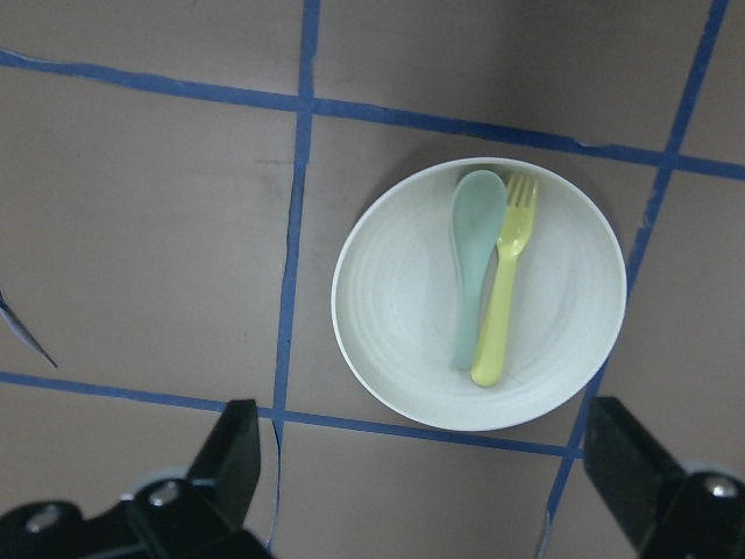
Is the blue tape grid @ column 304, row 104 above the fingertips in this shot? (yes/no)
yes
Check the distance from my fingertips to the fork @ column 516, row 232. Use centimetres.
22.6
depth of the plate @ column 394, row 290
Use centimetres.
39.5
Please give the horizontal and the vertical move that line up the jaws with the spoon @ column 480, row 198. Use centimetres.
right 4.7, up 4.9
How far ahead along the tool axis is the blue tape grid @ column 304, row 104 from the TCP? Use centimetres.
21.2
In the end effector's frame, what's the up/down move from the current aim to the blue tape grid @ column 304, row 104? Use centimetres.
up 10.8
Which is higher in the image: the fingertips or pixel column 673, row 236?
pixel column 673, row 236
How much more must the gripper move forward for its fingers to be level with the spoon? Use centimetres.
20.8
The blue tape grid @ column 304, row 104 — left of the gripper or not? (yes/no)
yes
